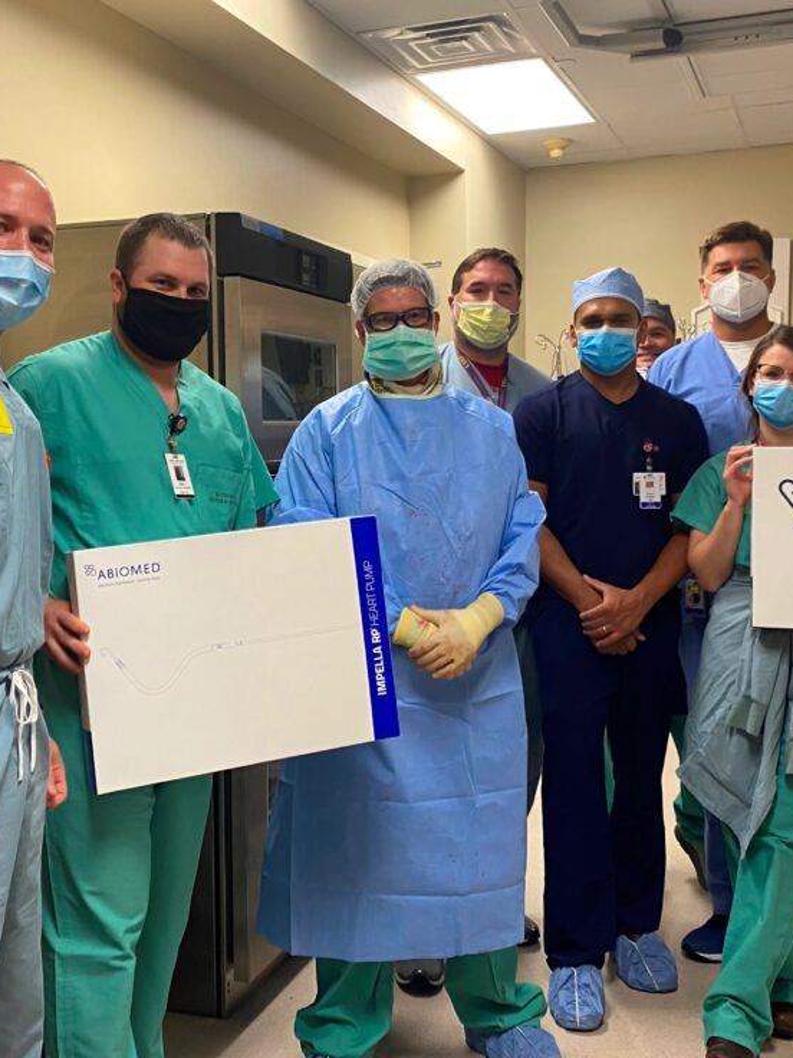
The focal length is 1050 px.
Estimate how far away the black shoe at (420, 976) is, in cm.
252.3
